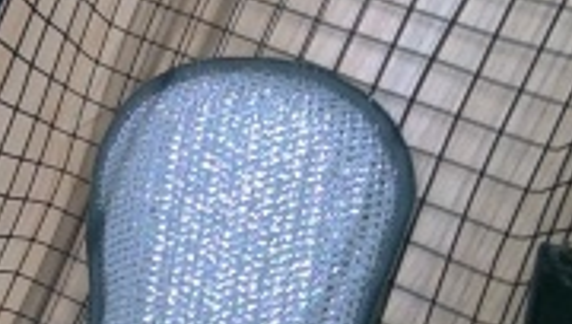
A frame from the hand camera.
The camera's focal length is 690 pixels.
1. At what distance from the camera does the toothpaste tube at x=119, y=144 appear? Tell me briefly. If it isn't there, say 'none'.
none
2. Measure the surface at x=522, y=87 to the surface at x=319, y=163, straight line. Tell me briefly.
Straight line: 65 mm.
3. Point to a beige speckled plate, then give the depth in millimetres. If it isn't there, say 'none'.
none
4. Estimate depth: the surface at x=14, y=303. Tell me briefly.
It's about 236 mm away.
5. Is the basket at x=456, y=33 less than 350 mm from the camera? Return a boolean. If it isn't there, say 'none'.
True
